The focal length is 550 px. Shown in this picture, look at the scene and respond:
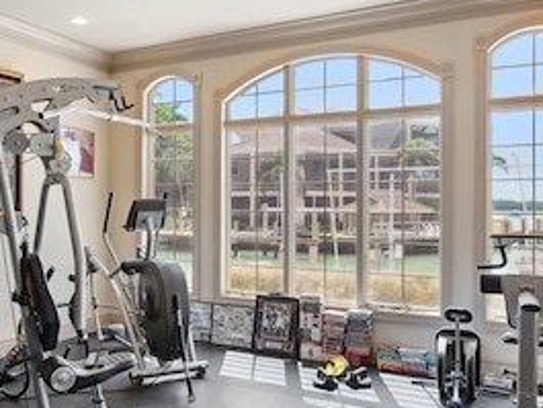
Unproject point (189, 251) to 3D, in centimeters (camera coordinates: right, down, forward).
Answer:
(-94, 52, 601)

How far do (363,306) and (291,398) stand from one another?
4.73 ft

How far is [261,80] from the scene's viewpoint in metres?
5.78

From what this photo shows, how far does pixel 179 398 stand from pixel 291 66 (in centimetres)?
339

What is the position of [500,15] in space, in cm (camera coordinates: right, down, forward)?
(178, -151, 486)

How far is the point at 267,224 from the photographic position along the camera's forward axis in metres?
5.74

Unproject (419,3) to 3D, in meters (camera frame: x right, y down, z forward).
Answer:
(1.18, -1.68, 4.94)

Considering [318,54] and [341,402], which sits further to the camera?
[318,54]

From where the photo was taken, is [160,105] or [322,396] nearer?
[322,396]

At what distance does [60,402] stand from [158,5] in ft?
11.0

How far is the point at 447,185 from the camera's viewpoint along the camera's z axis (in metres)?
5.00

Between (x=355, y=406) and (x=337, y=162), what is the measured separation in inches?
92.2

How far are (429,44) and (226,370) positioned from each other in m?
3.31

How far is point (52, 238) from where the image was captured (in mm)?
5338

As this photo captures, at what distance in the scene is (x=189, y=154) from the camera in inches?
238

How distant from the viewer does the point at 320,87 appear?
5565 millimetres

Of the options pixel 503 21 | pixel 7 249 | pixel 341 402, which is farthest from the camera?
pixel 503 21

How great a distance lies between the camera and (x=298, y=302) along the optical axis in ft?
17.3

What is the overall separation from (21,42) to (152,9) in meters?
1.38

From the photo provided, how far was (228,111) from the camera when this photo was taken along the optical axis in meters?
5.89

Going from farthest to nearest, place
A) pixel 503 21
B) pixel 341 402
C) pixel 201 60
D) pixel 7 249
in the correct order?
pixel 201 60, pixel 503 21, pixel 341 402, pixel 7 249

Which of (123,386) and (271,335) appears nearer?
(123,386)

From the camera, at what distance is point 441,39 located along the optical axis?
16.5 ft
